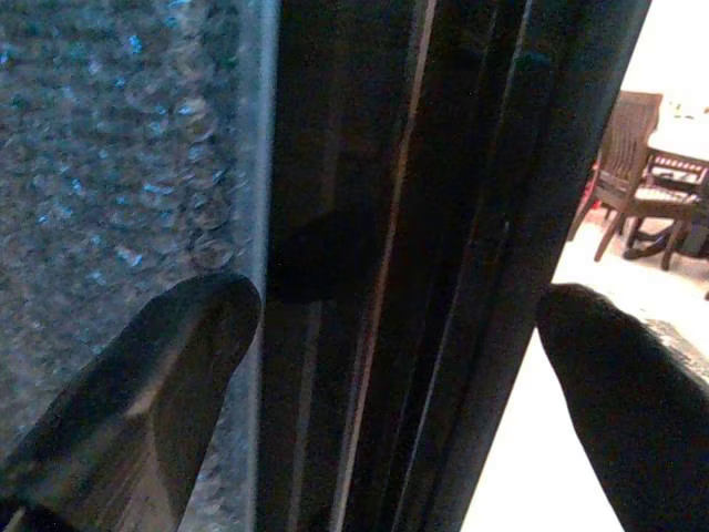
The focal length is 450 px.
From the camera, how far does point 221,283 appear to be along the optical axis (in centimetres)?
8.5

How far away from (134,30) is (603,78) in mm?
94

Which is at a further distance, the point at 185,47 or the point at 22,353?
the point at 22,353

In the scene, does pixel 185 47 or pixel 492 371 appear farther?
pixel 492 371

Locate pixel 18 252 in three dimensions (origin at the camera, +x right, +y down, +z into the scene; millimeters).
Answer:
(-85, -2, 113)

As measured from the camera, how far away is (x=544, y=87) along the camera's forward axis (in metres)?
0.096

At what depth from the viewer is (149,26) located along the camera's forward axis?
8.0 cm

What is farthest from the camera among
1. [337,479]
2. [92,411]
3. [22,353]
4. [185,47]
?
[337,479]

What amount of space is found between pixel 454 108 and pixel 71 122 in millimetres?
81

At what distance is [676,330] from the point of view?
0.074m

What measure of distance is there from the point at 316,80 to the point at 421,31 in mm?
24

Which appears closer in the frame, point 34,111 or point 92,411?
point 92,411

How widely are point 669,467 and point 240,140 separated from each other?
0.093 meters

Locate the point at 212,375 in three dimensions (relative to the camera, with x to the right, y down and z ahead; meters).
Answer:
(-0.024, 0.019, 0.077)

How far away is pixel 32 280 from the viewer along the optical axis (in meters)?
0.116

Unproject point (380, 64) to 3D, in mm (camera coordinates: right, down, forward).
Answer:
(5, -40, 91)

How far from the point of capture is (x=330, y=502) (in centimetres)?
16.1

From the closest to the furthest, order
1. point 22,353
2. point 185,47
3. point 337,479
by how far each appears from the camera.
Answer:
1. point 185,47
2. point 22,353
3. point 337,479

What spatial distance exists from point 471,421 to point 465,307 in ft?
0.147

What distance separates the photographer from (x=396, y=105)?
95 mm

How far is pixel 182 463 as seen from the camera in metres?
0.066

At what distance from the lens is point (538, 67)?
0.095m
